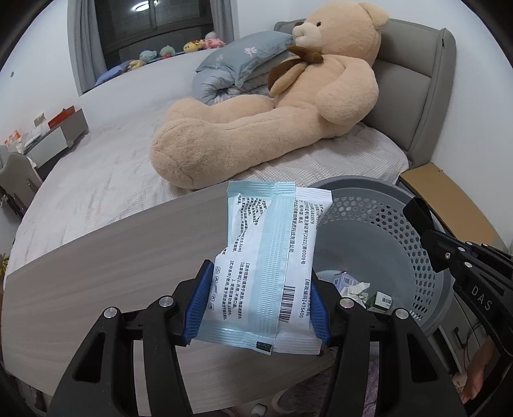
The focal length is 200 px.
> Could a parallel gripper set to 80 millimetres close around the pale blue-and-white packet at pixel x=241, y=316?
yep
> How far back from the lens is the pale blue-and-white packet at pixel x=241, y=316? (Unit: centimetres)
9.1
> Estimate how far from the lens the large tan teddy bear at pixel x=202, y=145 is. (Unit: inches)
14.7
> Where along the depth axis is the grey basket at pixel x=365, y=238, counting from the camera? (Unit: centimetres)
34.8
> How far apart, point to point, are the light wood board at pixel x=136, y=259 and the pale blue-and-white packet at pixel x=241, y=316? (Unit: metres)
0.219
